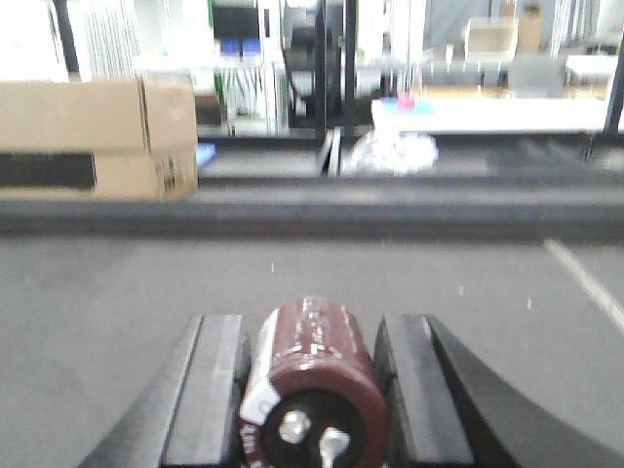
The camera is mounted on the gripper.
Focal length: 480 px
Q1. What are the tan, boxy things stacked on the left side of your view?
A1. Cardboard boxes

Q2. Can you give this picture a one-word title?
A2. Gripped

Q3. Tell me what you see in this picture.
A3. A shiny dark brown rounded object sits between two dark gripper fingers above a grey surface, with cardboard boxes and a cluttered work area in the background.

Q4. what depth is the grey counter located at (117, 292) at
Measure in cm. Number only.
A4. 73.7

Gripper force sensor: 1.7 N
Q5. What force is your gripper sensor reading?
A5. My gripper force sensor reads 1.7 N.

